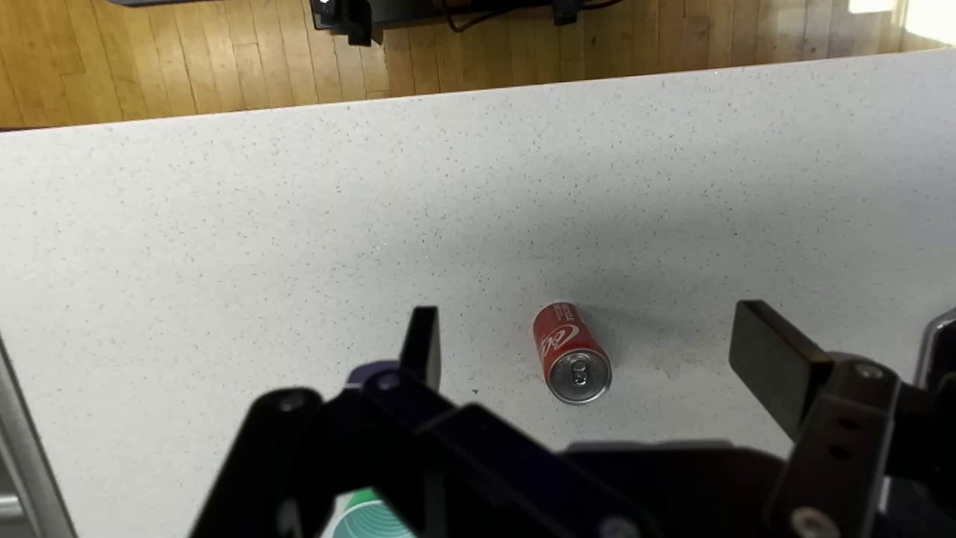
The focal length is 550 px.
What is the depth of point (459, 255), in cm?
52.4
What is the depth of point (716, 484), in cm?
8.7
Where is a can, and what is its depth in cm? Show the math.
Pixel: (576, 363)
Opposite edges: (543, 370), (593, 338)
Apparent span = sqrt((593 - 543)**2 + (370 - 338)**2) = 59 px
True span ~ 4.9 cm
Depth = focal length * true span / apparent span = 550 * 4.9 / 59 = 45.7 cm
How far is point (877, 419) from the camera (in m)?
0.092
